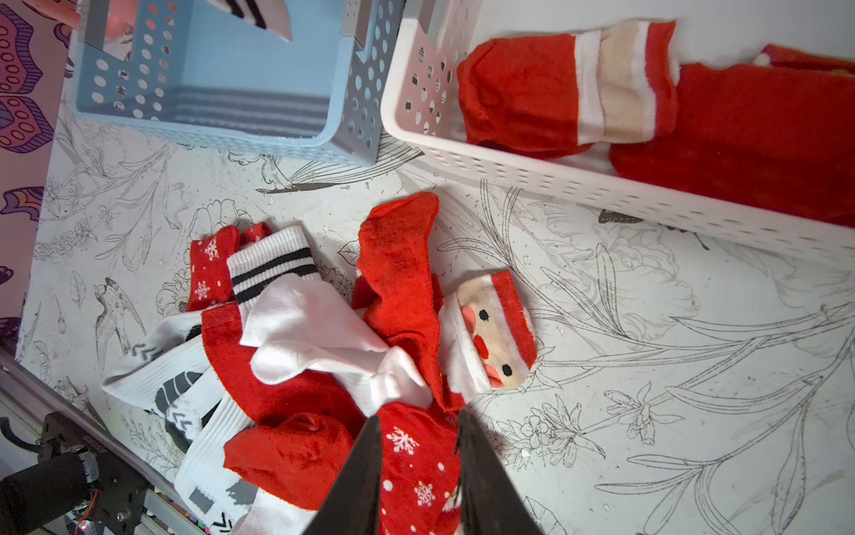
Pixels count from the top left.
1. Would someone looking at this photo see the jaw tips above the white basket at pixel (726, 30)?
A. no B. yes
A
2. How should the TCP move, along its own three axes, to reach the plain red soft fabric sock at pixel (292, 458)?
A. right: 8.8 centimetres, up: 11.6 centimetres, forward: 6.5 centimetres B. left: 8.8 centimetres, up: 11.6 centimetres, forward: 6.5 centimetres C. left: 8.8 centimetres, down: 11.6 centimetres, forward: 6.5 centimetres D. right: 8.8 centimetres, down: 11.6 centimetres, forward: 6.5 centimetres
C
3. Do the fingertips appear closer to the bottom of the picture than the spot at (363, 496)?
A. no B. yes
A
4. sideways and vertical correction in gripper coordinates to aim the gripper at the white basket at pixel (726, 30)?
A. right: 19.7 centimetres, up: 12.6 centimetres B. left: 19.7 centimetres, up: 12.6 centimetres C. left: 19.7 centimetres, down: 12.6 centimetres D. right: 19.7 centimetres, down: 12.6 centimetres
A
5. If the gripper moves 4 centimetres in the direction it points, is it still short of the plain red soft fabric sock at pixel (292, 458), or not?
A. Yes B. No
A
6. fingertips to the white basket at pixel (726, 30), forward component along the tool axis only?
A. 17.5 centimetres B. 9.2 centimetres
A
